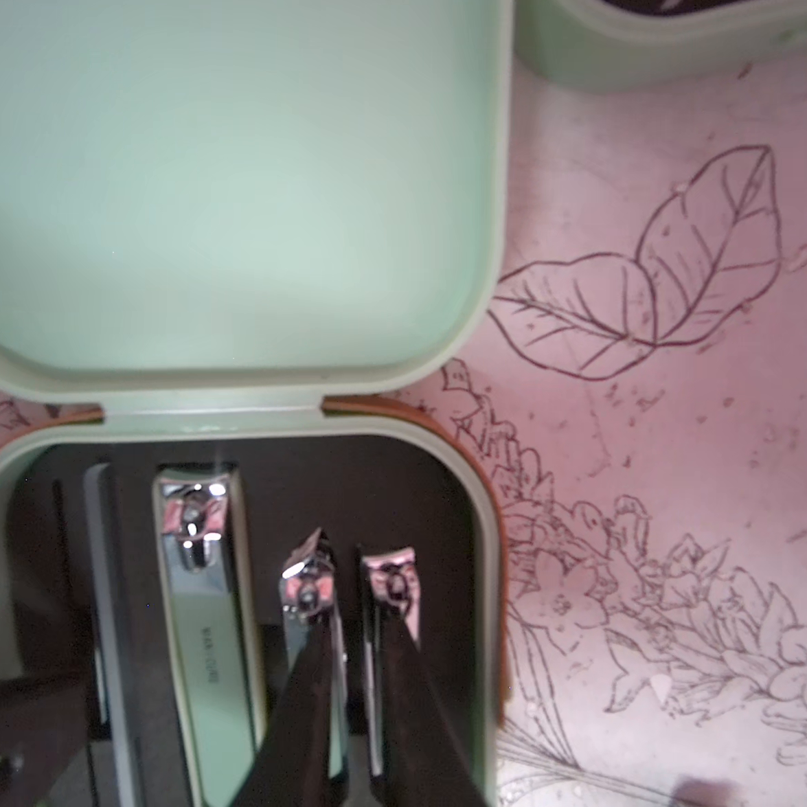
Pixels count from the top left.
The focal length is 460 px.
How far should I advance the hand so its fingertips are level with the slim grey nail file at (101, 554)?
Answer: 0.8 centimeters
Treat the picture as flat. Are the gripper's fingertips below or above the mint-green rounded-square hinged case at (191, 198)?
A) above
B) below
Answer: B)
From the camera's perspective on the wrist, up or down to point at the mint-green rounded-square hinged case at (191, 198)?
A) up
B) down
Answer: A)
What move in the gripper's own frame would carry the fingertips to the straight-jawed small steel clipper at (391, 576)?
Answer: 0.7 centimeters to the right; 1.1 centimeters up; 0.8 centimeters forward
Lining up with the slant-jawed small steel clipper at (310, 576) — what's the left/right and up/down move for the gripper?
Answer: 1.0 centimeters to the left; 1.1 centimeters up
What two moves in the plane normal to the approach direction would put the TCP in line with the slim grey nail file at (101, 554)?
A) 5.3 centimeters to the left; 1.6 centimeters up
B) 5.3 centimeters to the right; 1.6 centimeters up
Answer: A)
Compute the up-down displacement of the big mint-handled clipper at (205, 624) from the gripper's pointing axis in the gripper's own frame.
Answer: 0.3 centimeters up
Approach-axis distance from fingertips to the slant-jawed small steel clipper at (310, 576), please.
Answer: 0.7 centimeters
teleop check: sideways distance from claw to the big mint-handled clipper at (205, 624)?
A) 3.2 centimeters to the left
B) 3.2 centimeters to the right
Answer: A)
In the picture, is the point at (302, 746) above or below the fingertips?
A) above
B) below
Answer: B)
